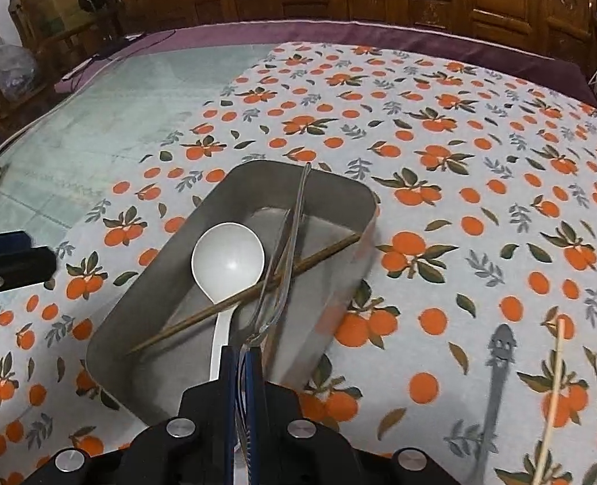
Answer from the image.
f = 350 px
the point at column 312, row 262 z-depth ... 27.0 centimetres
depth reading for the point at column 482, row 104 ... 41.6 centimetres
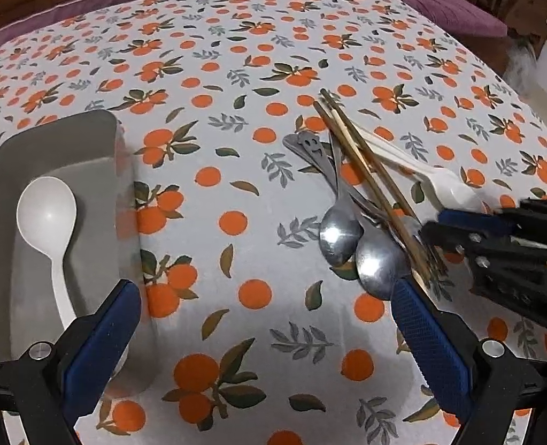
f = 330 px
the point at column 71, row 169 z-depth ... 25.5 centimetres
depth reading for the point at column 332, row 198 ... 25.6 centimetres
